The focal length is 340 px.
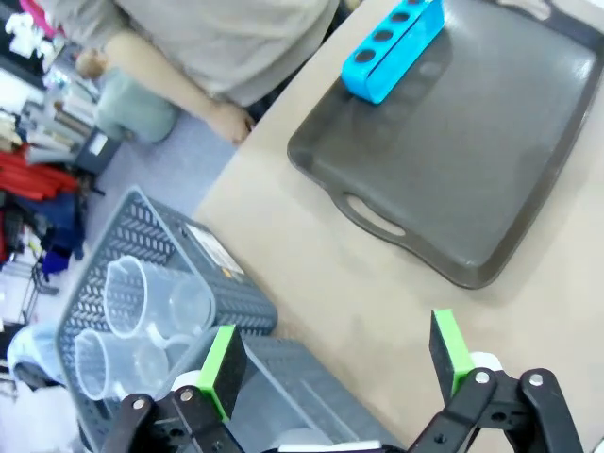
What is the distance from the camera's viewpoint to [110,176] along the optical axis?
2.437 meters

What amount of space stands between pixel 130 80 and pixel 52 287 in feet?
6.659

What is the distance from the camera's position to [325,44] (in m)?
0.475

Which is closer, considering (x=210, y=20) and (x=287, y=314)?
(x=287, y=314)

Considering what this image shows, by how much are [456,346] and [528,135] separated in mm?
318

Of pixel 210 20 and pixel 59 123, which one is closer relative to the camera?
pixel 210 20

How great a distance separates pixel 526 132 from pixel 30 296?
4009 millimetres

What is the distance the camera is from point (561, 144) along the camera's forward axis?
11.17 inches

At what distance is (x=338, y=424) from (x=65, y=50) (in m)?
4.875

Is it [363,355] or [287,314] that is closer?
[363,355]

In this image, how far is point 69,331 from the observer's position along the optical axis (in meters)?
0.427

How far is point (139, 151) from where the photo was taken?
91.02 inches

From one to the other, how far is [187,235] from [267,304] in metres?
0.123

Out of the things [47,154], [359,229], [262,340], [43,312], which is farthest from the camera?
[43,312]

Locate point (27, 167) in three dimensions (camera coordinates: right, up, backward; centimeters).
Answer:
(-199.1, 46.4, -185.1)

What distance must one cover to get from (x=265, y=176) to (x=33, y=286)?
11.719 ft

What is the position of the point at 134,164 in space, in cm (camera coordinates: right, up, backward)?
(-126.5, 50.0, -229.4)

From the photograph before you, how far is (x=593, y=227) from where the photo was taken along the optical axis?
263mm

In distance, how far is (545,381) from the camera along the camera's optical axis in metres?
0.076

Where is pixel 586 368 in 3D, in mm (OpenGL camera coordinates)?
(276, -134, -234)

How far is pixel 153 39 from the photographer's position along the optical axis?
1.568 ft

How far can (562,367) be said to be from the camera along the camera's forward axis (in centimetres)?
24.8

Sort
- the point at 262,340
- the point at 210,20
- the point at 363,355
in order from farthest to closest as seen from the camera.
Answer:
the point at 210,20 > the point at 363,355 > the point at 262,340
